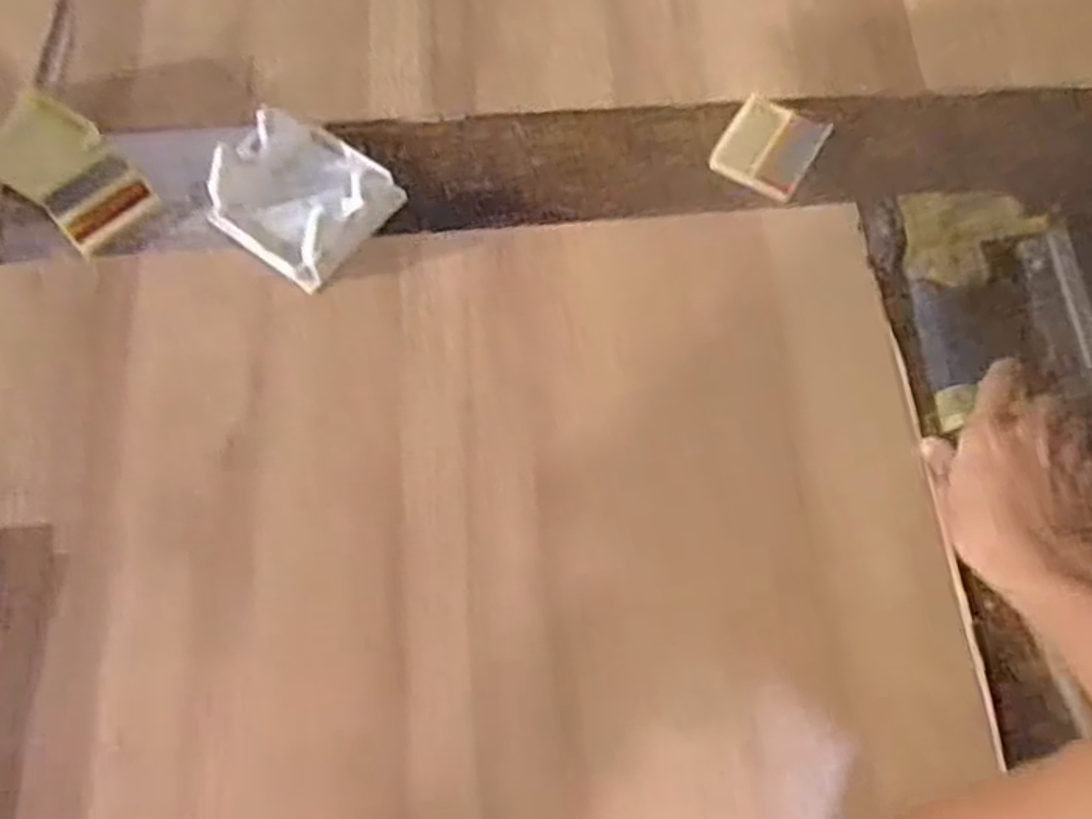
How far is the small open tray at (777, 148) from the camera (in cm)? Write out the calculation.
Edges: (726, 126), (810, 168)
Actual span ≈ 7.0 cm
Apparent span = √((810 - 726)² + (168 - 126)²) = 94 px
Focal length ≈ 950 px
Distance from the camera = focal length · actual span / apparent span = 950 · 7.0 / 94 = 70.7 cm
